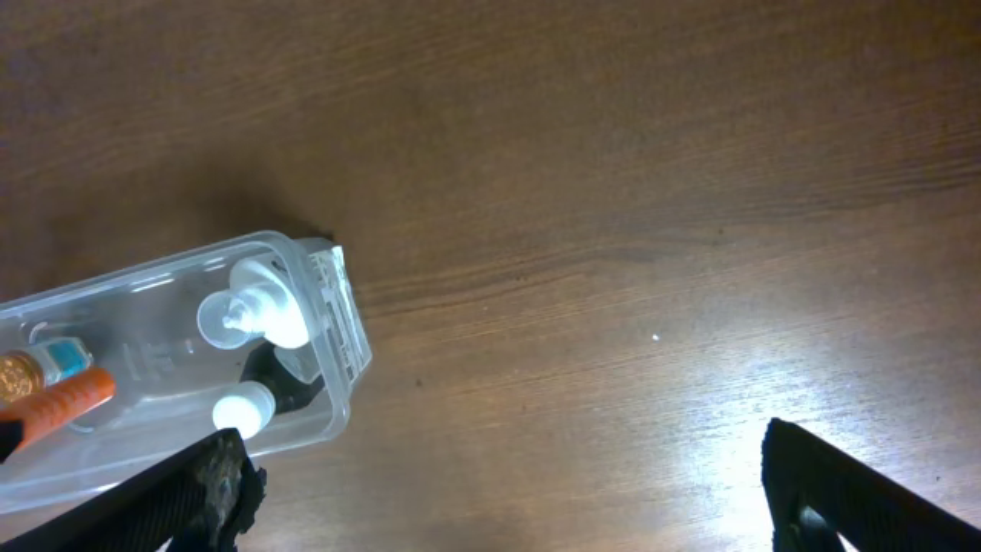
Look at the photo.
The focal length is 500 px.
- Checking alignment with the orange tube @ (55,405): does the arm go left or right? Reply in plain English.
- Left, no doubt.
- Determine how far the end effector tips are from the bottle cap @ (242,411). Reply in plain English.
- 24.4 cm away.
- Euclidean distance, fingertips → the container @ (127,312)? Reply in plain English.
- That's about 43.3 cm.
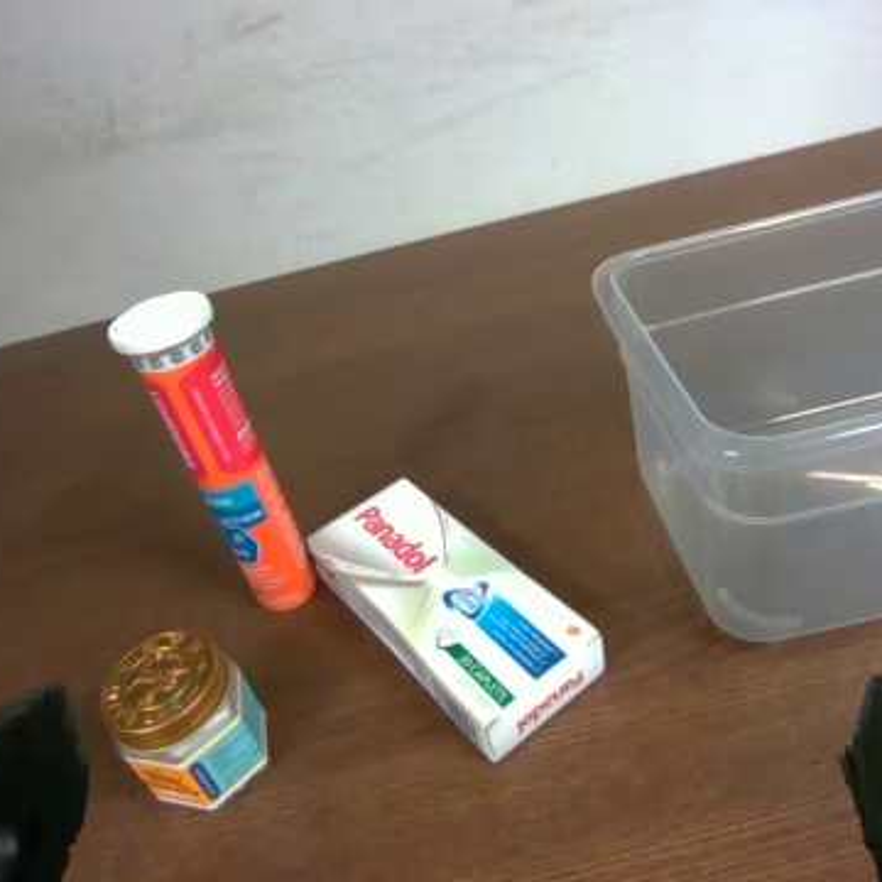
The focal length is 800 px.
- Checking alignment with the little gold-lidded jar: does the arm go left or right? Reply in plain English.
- Left, no doubt.
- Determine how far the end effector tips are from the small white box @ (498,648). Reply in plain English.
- 17.6 cm away.
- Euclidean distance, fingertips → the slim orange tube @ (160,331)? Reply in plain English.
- That's about 20.2 cm.
